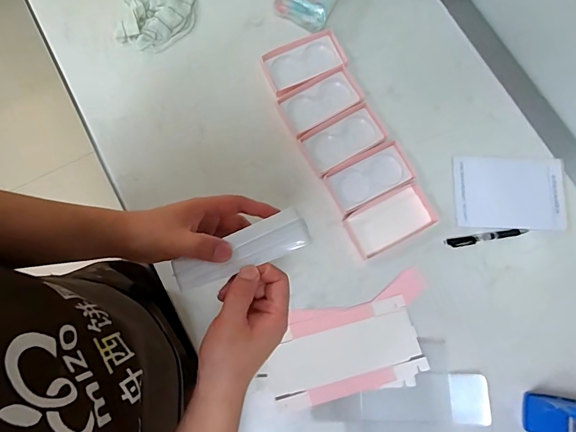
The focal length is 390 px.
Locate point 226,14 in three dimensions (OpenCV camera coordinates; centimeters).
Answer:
(-12.2, -39.8, 76.6)

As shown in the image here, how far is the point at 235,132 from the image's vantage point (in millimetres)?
712

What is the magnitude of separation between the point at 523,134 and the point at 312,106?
14.87 inches

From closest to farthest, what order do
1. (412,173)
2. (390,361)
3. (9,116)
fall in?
(390,361) → (412,173) → (9,116)

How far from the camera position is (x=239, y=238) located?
1.219ft

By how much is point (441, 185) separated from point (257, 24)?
0.467 metres

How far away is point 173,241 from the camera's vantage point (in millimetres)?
358

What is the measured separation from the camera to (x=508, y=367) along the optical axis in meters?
0.654

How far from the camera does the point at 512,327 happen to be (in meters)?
0.673

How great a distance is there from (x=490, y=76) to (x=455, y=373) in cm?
51.4

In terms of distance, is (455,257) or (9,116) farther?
(9,116)

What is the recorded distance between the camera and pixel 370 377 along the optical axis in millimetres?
625

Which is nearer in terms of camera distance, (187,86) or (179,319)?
(179,319)

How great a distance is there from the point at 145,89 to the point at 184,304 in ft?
1.350

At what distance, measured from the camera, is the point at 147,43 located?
0.727 meters

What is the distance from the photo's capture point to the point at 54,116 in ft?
5.746

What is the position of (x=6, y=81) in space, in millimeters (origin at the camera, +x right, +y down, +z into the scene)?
(-1302, -624, 1733)

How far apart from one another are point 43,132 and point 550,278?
1.979m

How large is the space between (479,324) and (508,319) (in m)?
0.051

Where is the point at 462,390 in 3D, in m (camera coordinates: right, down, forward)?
(0.270, 0.271, 0.624)

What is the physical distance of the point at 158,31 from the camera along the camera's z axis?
72.4cm

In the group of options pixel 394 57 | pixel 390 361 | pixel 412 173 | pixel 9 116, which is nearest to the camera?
pixel 390 361
